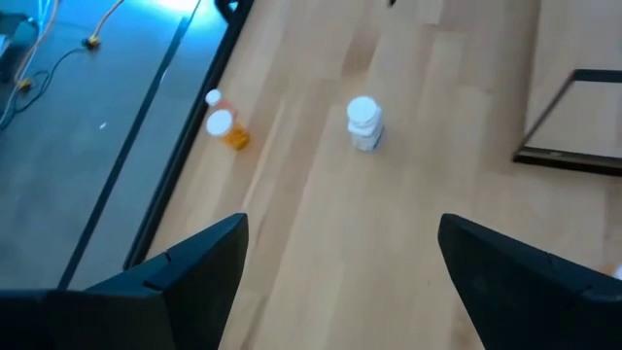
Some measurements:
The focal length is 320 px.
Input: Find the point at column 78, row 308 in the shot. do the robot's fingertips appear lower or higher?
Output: Higher.
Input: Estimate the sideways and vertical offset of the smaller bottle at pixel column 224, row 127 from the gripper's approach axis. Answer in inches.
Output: 6.0in left and 1.5in down.
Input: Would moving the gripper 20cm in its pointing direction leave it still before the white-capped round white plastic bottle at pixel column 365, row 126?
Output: Yes.
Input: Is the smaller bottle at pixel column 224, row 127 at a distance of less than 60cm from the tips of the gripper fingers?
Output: Yes.
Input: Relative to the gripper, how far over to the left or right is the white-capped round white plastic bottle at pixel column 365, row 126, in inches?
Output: 2.3in right.
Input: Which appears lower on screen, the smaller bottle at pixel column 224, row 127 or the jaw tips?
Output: The jaw tips.
